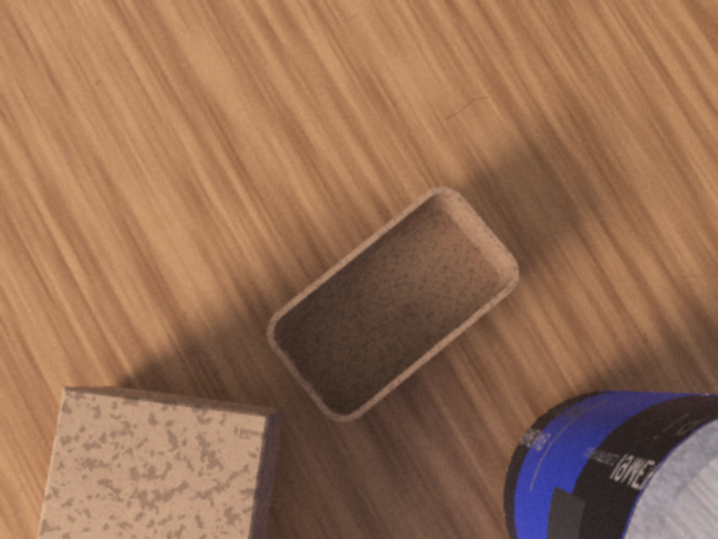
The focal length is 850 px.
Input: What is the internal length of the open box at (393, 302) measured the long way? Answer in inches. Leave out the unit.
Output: 2.6
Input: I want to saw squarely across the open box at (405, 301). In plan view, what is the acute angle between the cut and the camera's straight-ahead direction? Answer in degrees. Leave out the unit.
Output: 39
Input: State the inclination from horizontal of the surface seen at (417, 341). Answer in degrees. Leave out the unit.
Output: 0
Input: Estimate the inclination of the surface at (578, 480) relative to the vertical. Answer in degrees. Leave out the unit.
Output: 0
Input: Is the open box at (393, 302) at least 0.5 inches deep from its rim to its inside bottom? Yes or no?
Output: yes
